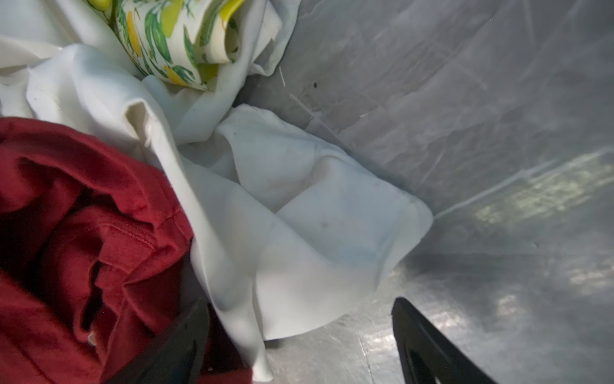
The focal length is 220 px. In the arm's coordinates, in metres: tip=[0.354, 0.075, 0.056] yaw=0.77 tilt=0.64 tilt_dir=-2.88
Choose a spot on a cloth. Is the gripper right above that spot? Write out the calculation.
Cloth: pixel (97, 232)
Going straight down, the gripper lands at: (302, 303)
Gap right in the picture ~ -0.130 m
Gap up in the picture ~ 0.016 m
Picture right, in the arm's axes = (cos(yaw), sin(yaw)) = (cos(0.77), sin(0.77)) = (0.718, 0.696)
Picture up, in the arm's axes = (-sin(yaw), cos(yaw)) = (-0.696, 0.718)
Move = gap right * picture right + gap up * picture up = -0.130 * (0.718, 0.696) + 0.016 * (-0.696, 0.718) = (-0.104, -0.079) m
New position = tip + move = (0.354, 0.075) + (-0.104, -0.079) = (0.250, -0.004) m
Length of the move = sqrt((-0.104)**2 + (-0.079)**2) = 0.131 m
Lined up (within 0.02 m)? 0.131 >= 0.02, so no
